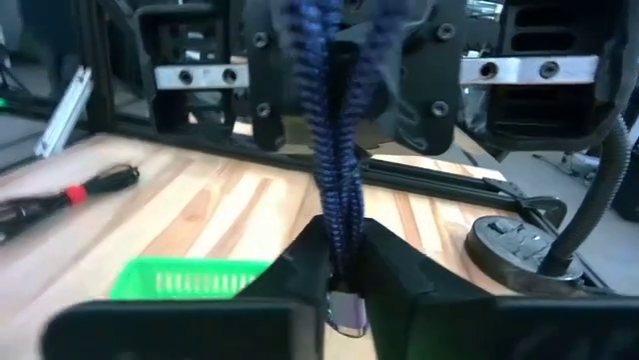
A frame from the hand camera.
In three-dimensional space, how far apart are the point at <190, 25> and the point at <287, 188> (cm)? Format: JSON
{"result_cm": 36.1}

Measure the point at <534, 140> to the point at <164, 195>, straight line. Measure in cm. Format: JSON
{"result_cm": 41.3}

I'm wondering how far the point at <502, 117> is from the point at <480, 26>. Measure in cm. Format: JSON
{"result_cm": 3.8}

